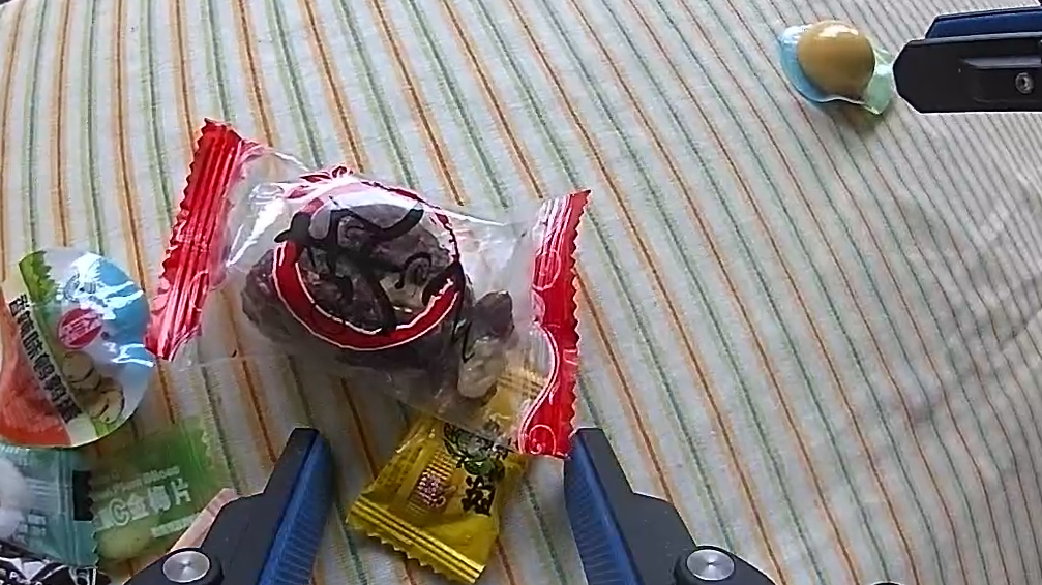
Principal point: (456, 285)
**What are the coordinates, in centimeters, of the yellow snack packet in a camera-centered frame with axes x right, y down, z forward?**
-0.2, 4.1, 11.4

